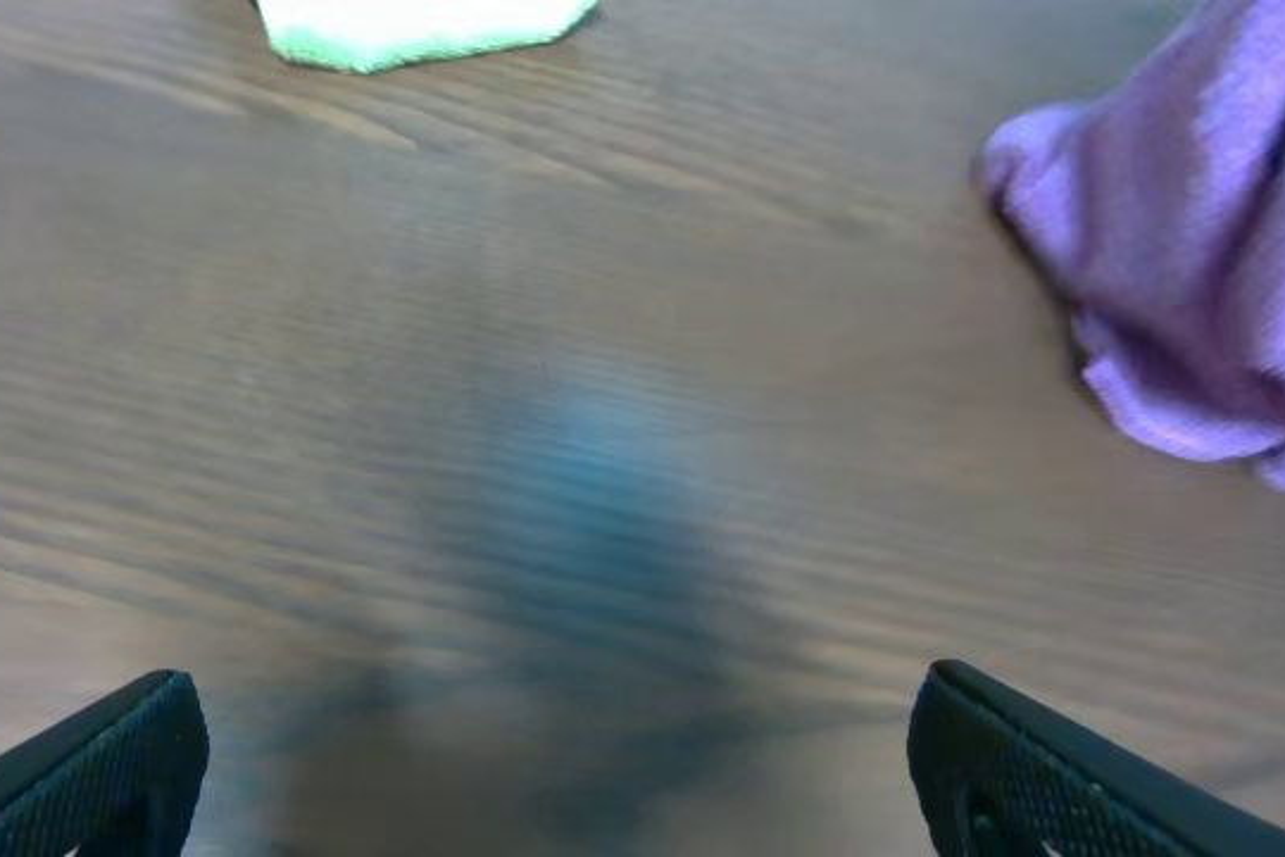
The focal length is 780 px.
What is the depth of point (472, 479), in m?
0.217
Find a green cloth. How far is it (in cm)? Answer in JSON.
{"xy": [365, 36], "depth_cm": 29.3}
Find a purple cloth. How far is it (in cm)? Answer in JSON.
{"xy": [1143, 179], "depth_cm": 25.5}
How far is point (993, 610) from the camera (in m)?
0.225
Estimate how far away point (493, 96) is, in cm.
30.8
